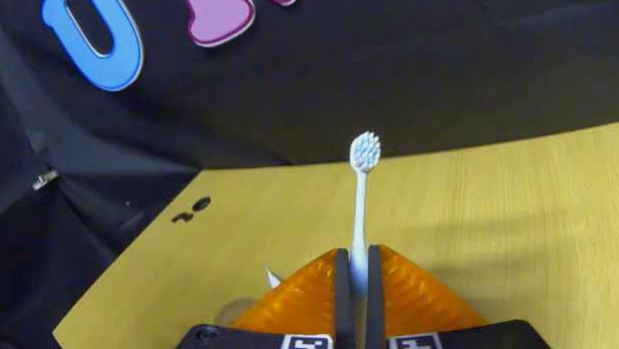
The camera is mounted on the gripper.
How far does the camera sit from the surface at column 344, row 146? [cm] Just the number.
52.7
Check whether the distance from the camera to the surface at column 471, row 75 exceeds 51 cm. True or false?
False.
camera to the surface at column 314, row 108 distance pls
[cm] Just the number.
46.0
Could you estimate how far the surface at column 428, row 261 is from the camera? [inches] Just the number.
13.3
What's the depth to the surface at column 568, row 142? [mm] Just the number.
334
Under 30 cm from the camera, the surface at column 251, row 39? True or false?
False.
